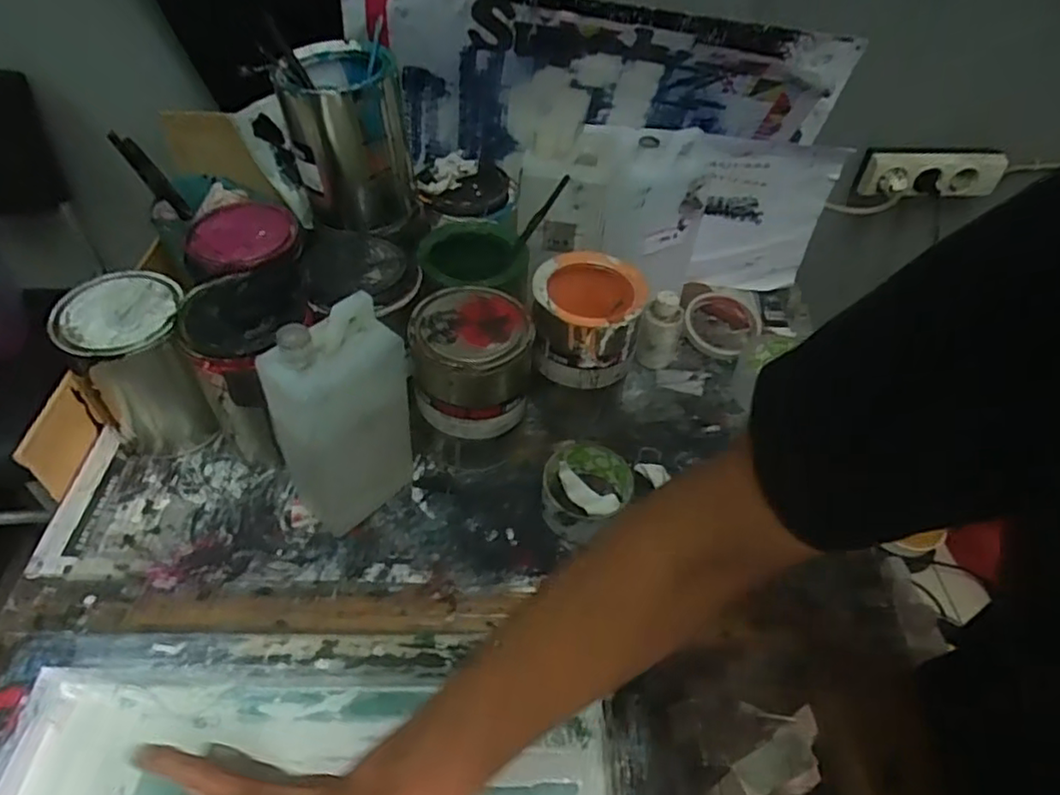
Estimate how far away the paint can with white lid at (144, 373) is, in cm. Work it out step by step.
Edge pixels: (104, 273), (153, 454)
Actual size ≈ 17.8 cm
Size in pixels = √((153 - 104)² + (454 - 273)²) = 188 px
Focal length ≈ 650 px
Depth = focal length × actual size / size in pixels = 650 × 17.8 / 188 = 61.5 cm
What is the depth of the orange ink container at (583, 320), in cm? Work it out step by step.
Edge pixels: (587, 251), (587, 390)
Actual size ≈ 13.8 cm
Size in pixels = 390 - 251 = 139 px
Depth = focal length × actual size / size in pixels = 650 × 13.8 / 139 = 64.5 cm
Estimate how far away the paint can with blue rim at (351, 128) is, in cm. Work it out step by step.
Edge pixels: (327, 49), (376, 231)
Actual size ≈ 18.3 cm
Size in pixels = √((376 - 327)² + (231 - 49)²) = 188 px
Depth = focal length × actual size / size in pixels = 650 × 18.3 / 188 = 63.3 cm
